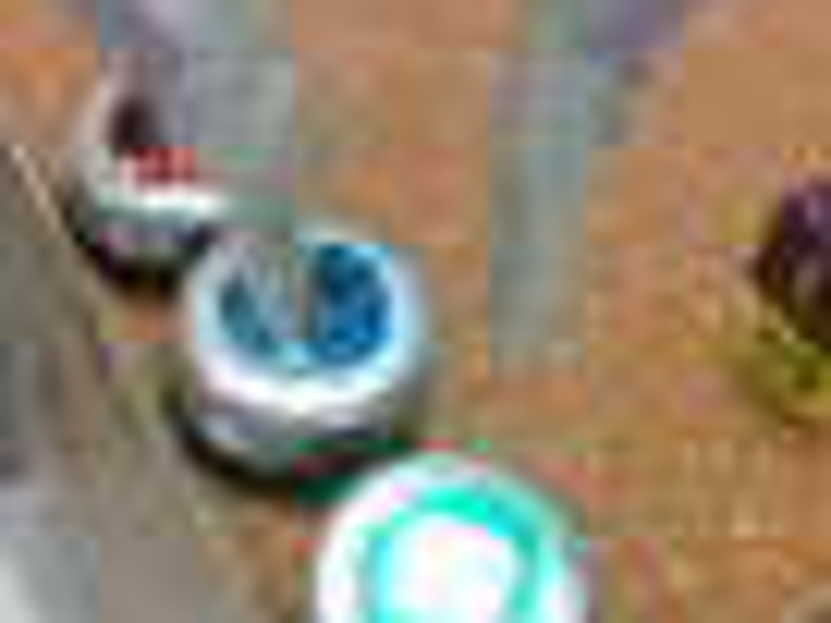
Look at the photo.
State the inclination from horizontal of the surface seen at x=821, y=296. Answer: 88 deg
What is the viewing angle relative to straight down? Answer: 38 deg
